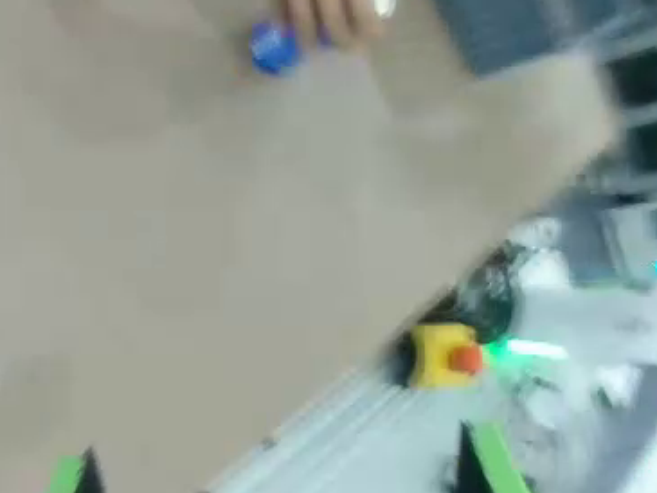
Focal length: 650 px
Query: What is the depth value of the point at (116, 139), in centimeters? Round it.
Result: Approximately 47 centimeters
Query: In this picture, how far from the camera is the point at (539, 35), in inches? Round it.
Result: Approximately 26 inches
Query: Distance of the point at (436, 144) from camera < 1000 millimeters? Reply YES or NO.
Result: YES
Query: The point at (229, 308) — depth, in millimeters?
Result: Approximately 513 millimeters
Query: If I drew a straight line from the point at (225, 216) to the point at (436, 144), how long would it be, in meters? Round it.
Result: Approximately 0.27 meters
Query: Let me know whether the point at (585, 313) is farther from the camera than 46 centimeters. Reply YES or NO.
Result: YES
